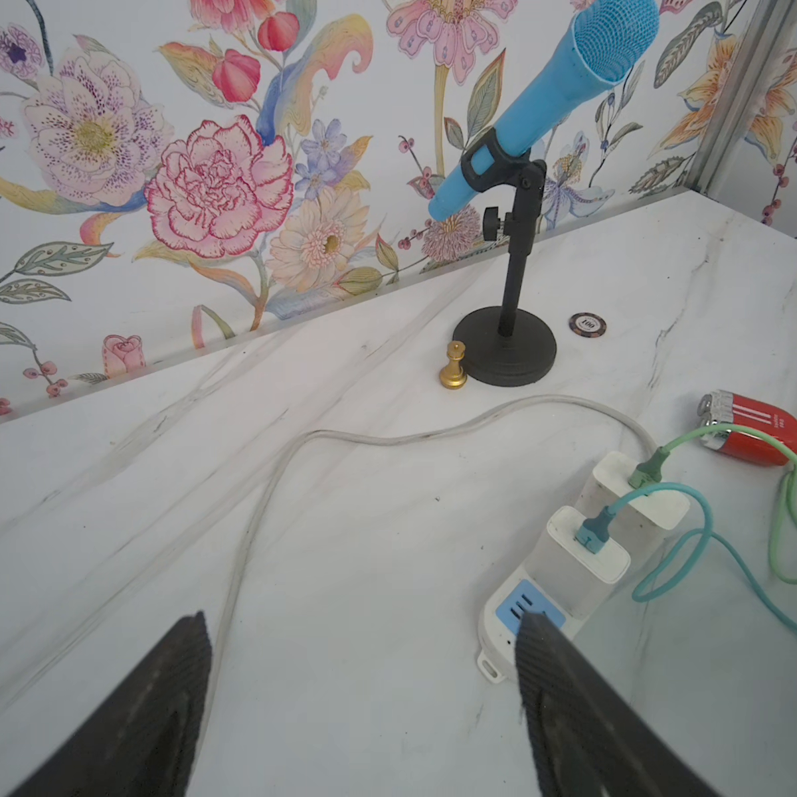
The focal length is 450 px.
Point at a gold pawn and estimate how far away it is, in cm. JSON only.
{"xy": [452, 374], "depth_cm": 46.5}
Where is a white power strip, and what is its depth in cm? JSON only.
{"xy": [563, 582], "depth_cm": 28.5}
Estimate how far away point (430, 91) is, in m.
0.493
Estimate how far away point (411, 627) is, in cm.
32.5
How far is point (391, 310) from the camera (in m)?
0.563
